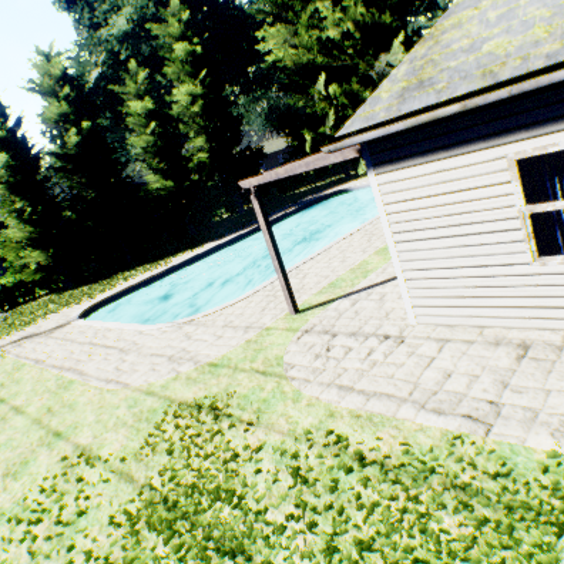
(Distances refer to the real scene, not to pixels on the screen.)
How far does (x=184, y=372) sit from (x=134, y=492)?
11.0ft

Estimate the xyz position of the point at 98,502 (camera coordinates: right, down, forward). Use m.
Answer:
(-2.34, 2.79, 6.01)

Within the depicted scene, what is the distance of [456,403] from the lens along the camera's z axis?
18.6ft

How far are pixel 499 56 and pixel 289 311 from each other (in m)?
6.54

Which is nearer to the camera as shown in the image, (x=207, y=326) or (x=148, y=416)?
(x=148, y=416)

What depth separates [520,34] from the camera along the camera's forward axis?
17.9 feet

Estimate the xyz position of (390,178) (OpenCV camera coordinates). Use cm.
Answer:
(172, -165, 712)

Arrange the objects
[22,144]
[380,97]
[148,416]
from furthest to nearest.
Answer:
[22,144]
[148,416]
[380,97]

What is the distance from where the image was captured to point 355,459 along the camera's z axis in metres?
5.32

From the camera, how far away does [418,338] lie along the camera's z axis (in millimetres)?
7513

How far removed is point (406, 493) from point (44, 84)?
1171 inches

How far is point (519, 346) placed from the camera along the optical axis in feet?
20.9

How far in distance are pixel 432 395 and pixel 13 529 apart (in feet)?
18.7

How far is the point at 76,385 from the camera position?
10.7m

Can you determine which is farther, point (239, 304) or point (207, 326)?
point (239, 304)

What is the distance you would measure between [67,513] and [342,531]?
3.82m

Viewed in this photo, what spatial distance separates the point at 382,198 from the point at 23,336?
16.1m

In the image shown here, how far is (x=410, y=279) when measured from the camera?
767 centimetres

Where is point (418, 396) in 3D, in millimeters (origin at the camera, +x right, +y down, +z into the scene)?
(1761, 1463, 6039)

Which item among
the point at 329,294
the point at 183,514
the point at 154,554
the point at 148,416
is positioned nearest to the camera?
the point at 154,554

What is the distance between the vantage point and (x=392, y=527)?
4274 millimetres

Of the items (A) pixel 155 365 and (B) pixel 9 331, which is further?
(B) pixel 9 331

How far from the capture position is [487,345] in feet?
21.8
